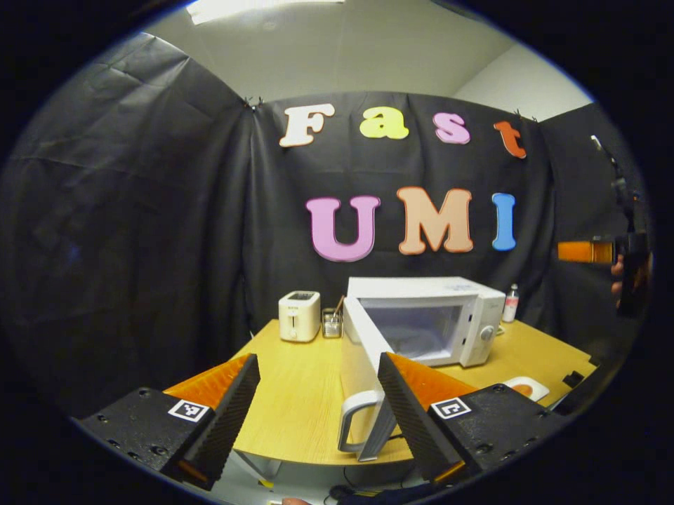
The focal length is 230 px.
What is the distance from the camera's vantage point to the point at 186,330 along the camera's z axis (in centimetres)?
54.5

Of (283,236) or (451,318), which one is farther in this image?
(283,236)

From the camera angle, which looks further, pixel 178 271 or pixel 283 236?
pixel 283 236

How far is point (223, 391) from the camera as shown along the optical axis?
0.265 feet

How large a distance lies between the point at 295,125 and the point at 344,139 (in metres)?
0.266

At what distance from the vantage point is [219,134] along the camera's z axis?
0.706 metres

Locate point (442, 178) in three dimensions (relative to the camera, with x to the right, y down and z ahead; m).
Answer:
(0.456, -0.357, 0.836)

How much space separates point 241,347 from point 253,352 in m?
0.377

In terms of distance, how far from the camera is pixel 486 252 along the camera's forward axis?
2.723ft

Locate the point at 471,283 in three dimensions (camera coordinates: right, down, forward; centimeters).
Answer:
(40.2, 9.9, 57.7)

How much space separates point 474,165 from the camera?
808 mm

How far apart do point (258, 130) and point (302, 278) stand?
864 mm

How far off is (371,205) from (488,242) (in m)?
0.555

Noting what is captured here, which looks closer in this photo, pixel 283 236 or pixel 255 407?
pixel 255 407

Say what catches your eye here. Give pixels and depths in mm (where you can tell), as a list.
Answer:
- microwave oven (424, 319): 608 mm
- table (291, 393): 401 mm
- ceiling light (262, 8)

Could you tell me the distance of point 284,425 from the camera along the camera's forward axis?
11.31 inches

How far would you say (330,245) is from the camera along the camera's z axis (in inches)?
36.08

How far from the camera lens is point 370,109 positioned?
87.0cm
